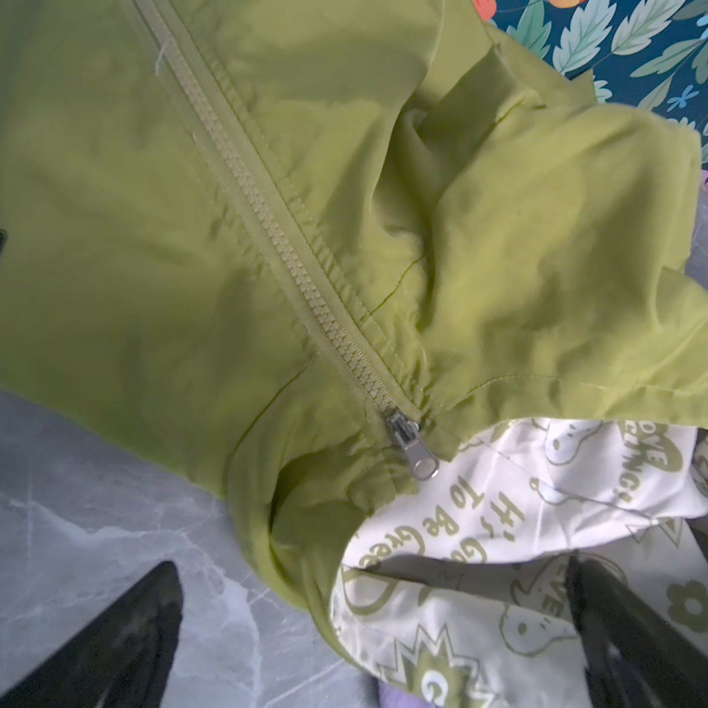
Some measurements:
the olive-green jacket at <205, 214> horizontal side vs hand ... left
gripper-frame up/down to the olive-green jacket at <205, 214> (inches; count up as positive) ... +2.6
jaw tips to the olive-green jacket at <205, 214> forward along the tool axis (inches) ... 3.8
